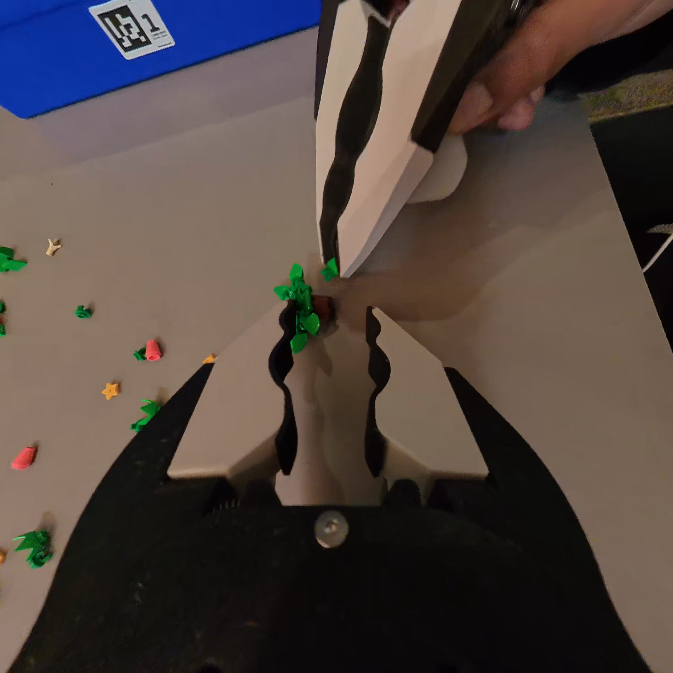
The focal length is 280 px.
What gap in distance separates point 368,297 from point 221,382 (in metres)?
0.10

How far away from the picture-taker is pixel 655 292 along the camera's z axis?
0.15m

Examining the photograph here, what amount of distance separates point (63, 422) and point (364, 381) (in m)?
0.19

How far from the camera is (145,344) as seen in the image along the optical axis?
179 mm

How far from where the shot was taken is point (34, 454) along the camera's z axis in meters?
0.17

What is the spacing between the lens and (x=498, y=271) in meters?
0.16

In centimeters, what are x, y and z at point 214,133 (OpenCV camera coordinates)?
(-9.0, -15.0, 20.8)

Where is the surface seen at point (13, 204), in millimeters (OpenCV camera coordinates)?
(-252, -103, 220)

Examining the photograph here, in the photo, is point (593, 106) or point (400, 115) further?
point (593, 106)

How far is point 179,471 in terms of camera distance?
63 millimetres

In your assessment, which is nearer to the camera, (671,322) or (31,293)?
(671,322)

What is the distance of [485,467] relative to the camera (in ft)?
0.21

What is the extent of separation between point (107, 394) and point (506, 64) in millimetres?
247

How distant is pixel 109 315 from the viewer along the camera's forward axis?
0.19 meters

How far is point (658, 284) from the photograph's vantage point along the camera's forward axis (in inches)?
6.05

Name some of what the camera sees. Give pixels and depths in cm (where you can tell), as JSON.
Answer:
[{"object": "green leafy assembly", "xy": [302, 313]}, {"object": "blue box", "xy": [54, 65], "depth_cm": 20.7}]

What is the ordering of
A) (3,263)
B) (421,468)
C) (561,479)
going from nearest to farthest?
(421,468) → (561,479) → (3,263)

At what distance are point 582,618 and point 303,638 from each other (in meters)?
0.04
